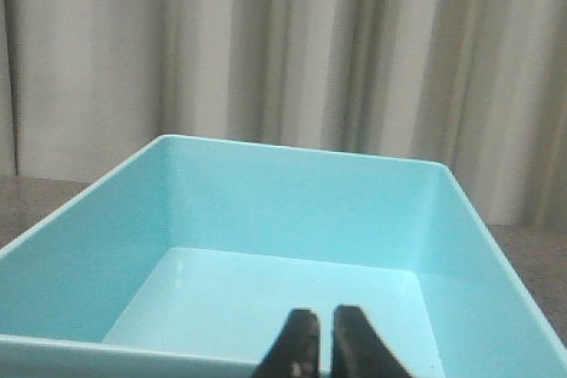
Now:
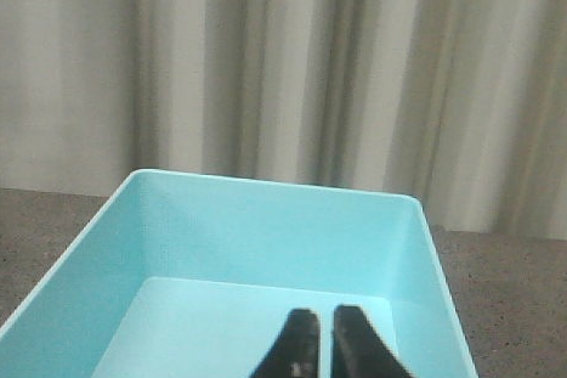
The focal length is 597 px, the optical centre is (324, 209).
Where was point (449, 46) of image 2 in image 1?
[469, 36]
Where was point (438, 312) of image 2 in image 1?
[471, 244]
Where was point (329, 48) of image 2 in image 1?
[351, 36]
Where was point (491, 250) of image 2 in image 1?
[516, 241]
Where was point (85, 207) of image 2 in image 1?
hidden
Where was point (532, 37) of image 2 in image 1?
[551, 21]
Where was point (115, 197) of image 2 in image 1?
[143, 151]
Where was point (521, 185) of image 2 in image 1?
[545, 176]
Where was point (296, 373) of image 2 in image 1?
on the gripper
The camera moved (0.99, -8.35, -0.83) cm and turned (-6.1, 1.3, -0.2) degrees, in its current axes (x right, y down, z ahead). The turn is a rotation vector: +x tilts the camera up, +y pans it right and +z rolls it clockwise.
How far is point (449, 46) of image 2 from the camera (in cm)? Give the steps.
Match in image 1: (469, 36)
Lens distortion: small
Corrected for the turn = (469, 36) rotated by (6.1, -1.3, 0.2) degrees = (461, -34)
Parallax in y = -34 − 46 = -80 px
Pixels from centre = -34 − 209 = -243 px
Depth = (focal length × move down − pixels from centre × move ahead) / parallax = (597 × (-8.35) − (-243) × (-0.83)) / (-80) = (-4984.95 − 201.69) / (-80) = -5186.64 / (-80) = 64.8 cm
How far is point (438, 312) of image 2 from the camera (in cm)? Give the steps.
Match in image 1: (471, 244)
Lens distortion: small
Corrected for the turn = (471, 244) rotated by (6.1, -1.3, 0.2) degrees = (457, 181)
Parallax in y = 181 − 312 = -131 px
Pixels from centre = 181 − 209 = -28 px
Depth = (focal length × move down − pixels from centre × move ahead) / parallax = (597 × (-8.35) − (-28) × (-0.83)) / (-131) = (-4984.95 − 23.24) / (-131) = -5008.19 / (-131) = 38.2 cm
